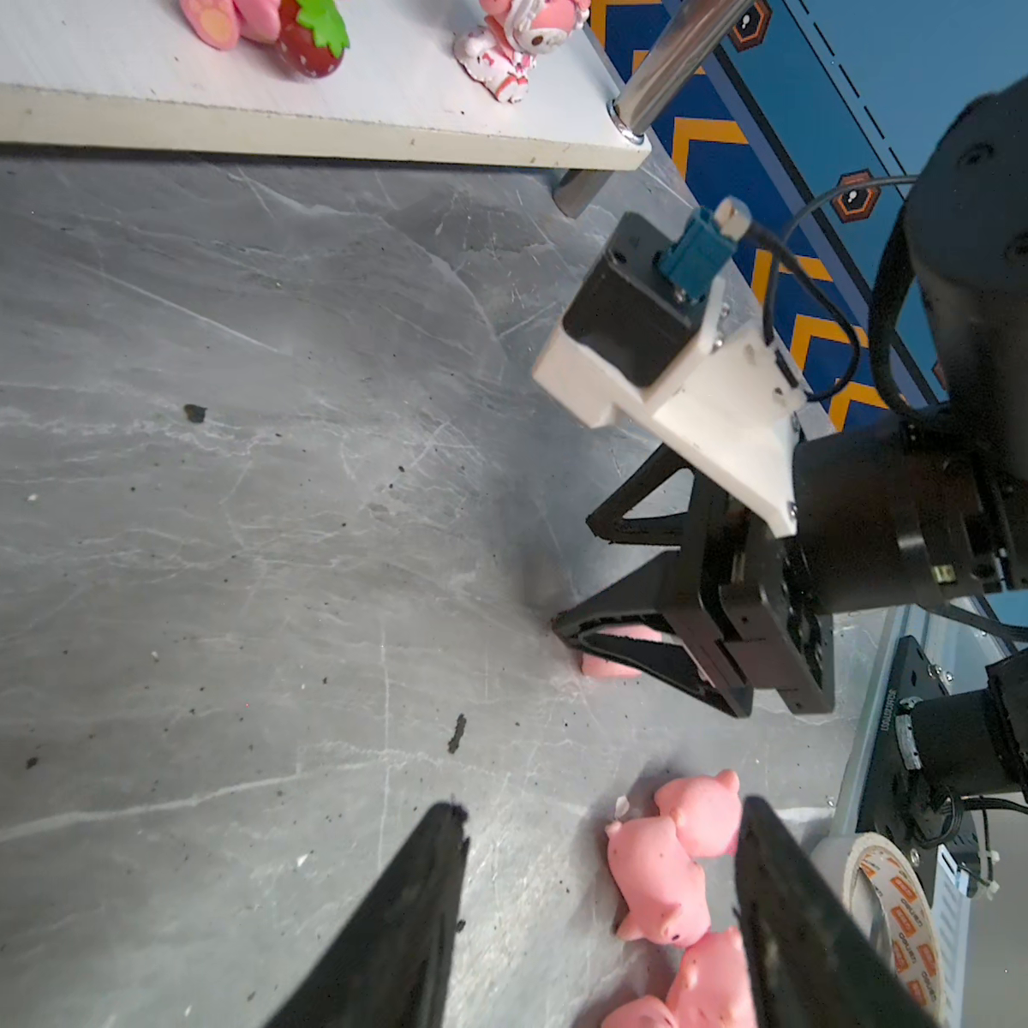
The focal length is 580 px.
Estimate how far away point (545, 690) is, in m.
0.247
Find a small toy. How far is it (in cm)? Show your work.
Position in the image: (658, 875)
Opposite edges: (619, 887), (704, 877)
Size in pixels = √((704 − 619)² + (887 − 877)²) = 86 px
Physical size ≈ 3.3 cm
Depth = focal length × physical size ÷ size in pixels = 580 × 3.3 ÷ 86 = 22.3 cm
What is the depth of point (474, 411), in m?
0.280
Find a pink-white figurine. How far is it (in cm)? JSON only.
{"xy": [709, 997], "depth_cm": 20.8}
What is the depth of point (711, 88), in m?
0.618
